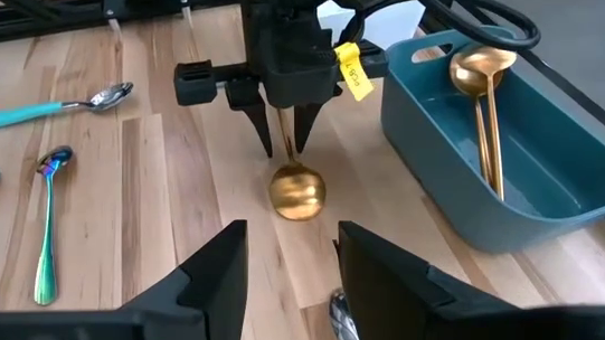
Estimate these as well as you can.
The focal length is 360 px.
Do we move right or left to line up with the teal bin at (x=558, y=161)? right
what's the forward distance to the teal bin from the fingertips along the gripper's pointing direction
[cm] Roughly is fine. Number only. 21
By how much should the gripper move forward to bring its tips level with the gold spoon at (x=296, y=189) in cm? Roughly is fine. Number only. 20
